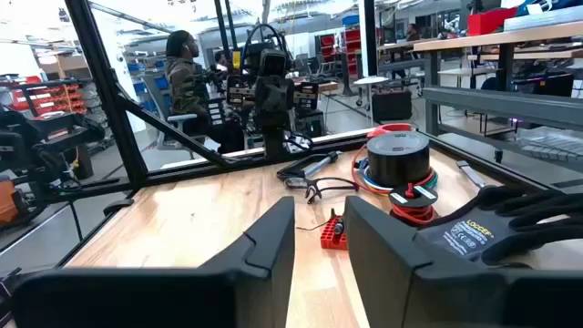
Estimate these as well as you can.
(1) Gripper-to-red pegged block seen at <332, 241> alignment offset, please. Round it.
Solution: Right 0.05 metres / down 0.18 metres.
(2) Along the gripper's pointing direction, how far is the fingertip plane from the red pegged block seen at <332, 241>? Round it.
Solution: 0.23 metres.
